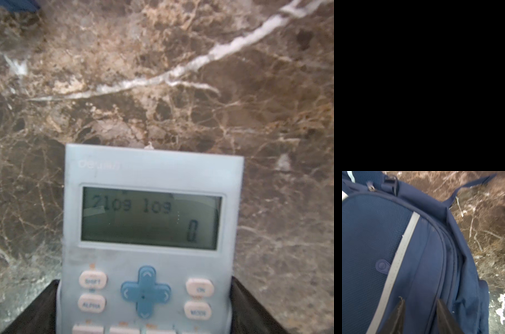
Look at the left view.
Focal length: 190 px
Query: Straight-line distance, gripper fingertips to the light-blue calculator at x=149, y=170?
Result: 2.1 inches.
